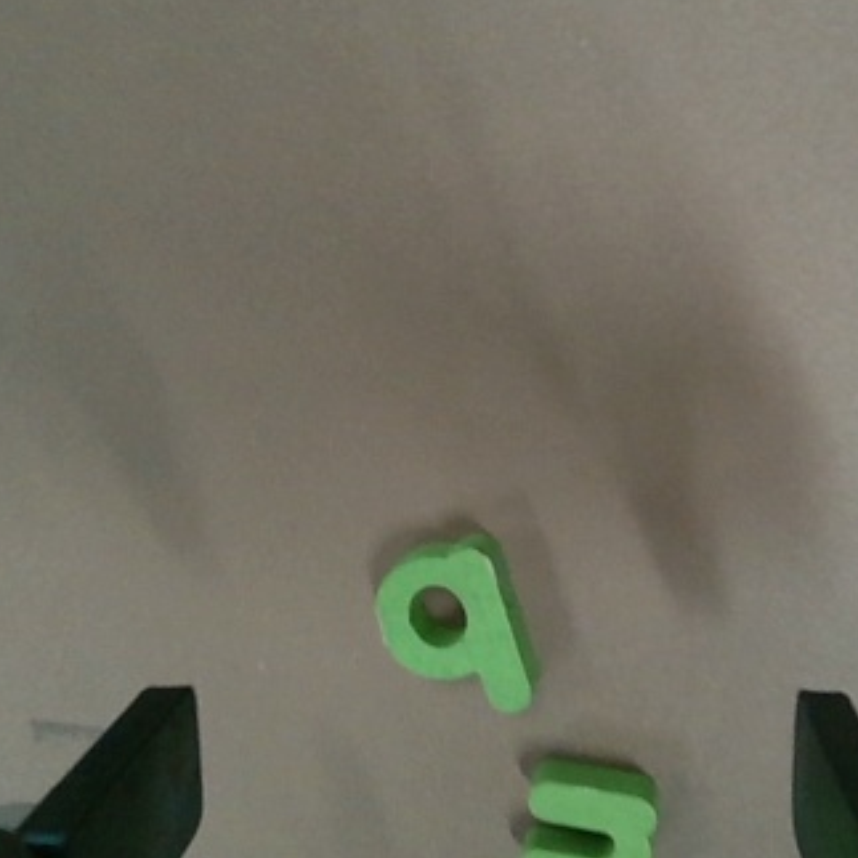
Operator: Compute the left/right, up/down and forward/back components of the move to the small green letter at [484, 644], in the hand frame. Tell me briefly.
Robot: Estimate: 0.1 inches left, 0.4 inches up and 0.7 inches forward.
